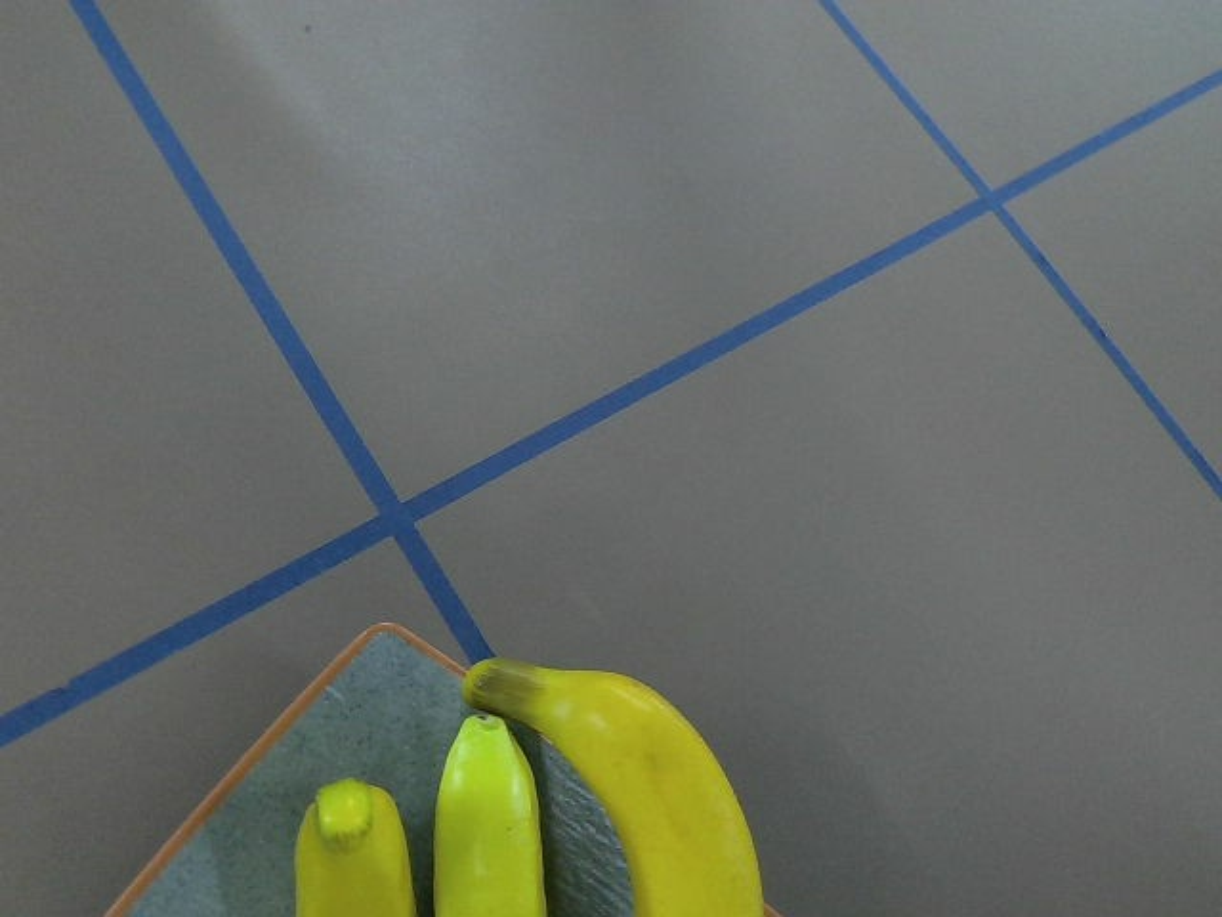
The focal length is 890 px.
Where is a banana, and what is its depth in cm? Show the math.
Location: (485, 830)
Opposite edges: (436, 815), (537, 815)
Apparent span = 537 − 436 = 101 px
Actual span ≈ 3.1 cm
Distance from the camera = focal length × actual span ÷ apparent span = 890 × 3.1 ÷ 101 = 27.3 cm
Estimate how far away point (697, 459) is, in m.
0.421
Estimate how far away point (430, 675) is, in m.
0.297
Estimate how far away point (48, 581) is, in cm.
33.2
